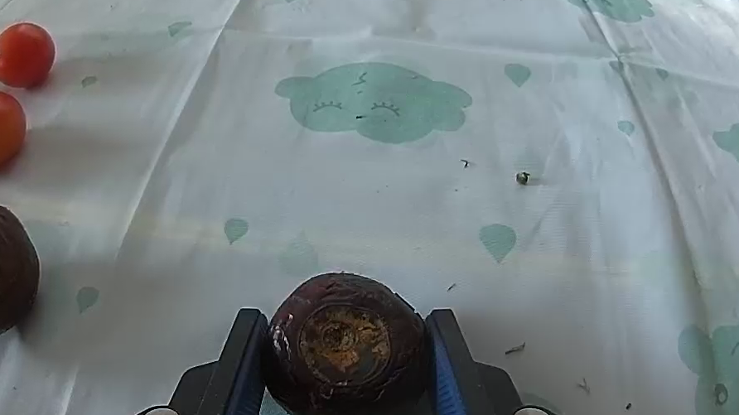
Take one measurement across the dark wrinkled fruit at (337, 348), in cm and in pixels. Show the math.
Real size ≈ 3.6 cm
Opposite edges: (284, 301), (406, 409)
Apparent size = √((406 − 284)² + (409 − 301)²) = 163 px
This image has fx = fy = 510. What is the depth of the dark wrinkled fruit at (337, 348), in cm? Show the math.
Depth = focal length × real size ÷ apparent size = 510 × 3.6 ÷ 163 = 11.3 cm
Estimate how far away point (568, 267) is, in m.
0.139
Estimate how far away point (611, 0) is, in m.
0.246
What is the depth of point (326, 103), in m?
0.186
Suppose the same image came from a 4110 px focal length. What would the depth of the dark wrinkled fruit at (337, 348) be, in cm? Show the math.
Depth = focal length × real size ÷ apparent size = 4110 × 3.6 ÷ 163 = 90.8 cm
